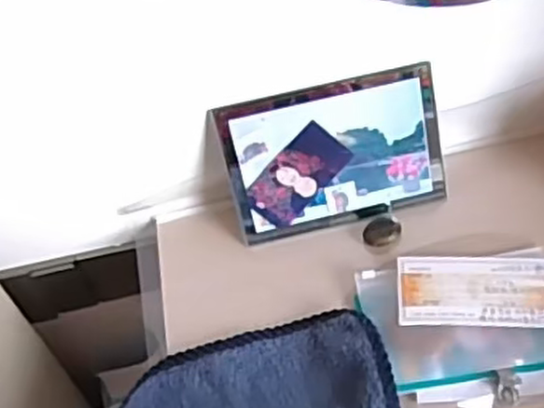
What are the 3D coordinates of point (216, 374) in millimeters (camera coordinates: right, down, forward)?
(-45, 141, 629)

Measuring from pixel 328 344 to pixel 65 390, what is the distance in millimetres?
369

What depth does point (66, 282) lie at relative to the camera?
0.80 meters

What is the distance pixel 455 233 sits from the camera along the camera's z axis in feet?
2.60

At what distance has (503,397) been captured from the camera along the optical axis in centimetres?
58.1

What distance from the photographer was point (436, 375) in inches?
22.99

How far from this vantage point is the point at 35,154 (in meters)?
0.72

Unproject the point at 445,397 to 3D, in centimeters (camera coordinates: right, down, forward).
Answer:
(13.7, 15.2, 58.7)

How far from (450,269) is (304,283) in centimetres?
13.3

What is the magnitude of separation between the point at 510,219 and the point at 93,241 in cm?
42.5

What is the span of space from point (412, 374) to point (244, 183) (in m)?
0.22

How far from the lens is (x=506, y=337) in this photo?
0.59 metres

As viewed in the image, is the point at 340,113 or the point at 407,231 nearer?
the point at 340,113

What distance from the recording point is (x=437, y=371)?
58.6 cm

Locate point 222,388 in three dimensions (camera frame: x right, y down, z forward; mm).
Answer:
(-39, 150, 621)

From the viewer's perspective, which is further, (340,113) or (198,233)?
(198,233)

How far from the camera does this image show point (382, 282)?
2.095ft

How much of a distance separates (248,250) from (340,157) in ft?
0.42

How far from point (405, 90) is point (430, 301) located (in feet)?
0.60

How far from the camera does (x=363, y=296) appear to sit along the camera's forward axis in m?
0.64

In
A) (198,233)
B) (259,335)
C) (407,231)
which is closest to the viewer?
(259,335)

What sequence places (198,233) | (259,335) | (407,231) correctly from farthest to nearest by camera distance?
(407,231), (198,233), (259,335)

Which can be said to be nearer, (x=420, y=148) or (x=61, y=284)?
(x=420, y=148)
